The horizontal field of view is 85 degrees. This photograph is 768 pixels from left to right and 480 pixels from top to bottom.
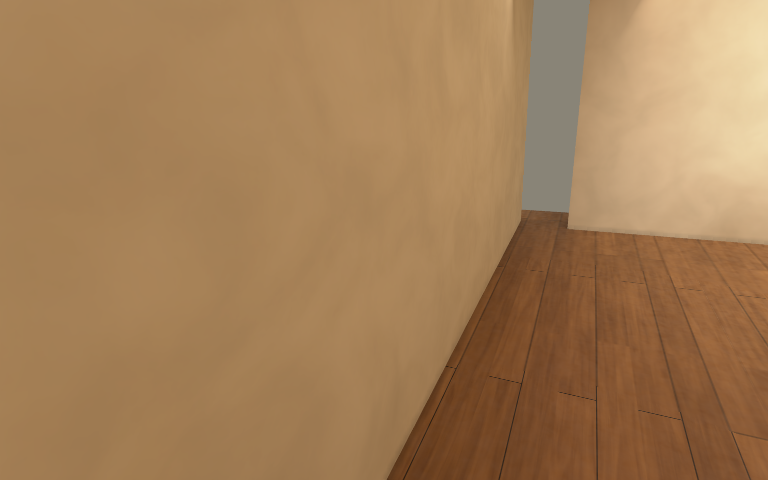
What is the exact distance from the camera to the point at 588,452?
55.59 inches

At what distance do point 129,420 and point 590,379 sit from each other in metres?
1.745

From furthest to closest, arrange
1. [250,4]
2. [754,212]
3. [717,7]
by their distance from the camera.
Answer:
1. [754,212]
2. [717,7]
3. [250,4]

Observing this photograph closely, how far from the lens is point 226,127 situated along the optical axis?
2.014 ft

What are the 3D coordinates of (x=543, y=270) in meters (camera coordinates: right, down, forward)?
(1.063, 0.203, 2.805)

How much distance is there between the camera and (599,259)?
9.614 feet

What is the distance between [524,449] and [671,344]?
102.9 cm

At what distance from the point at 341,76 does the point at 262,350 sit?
22.36 inches

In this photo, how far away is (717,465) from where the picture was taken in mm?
1340

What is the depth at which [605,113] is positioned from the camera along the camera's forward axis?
3.188 metres

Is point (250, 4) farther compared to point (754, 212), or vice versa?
point (754, 212)

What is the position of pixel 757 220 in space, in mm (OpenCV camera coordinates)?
(2667, -139, 3005)

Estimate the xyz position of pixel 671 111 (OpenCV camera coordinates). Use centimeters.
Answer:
(205.8, -92.0, 301.3)

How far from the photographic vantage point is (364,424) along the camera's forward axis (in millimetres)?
1156

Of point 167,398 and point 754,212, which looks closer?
point 167,398

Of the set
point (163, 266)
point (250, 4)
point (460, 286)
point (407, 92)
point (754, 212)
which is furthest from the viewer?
point (754, 212)

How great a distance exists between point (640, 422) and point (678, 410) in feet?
0.581

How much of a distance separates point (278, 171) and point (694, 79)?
131.15 inches

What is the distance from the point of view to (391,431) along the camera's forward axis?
1.351m

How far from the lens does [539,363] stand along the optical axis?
73.81 inches

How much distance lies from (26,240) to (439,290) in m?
1.420

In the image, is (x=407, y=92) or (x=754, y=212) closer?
(x=407, y=92)

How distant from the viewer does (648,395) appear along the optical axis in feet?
5.417
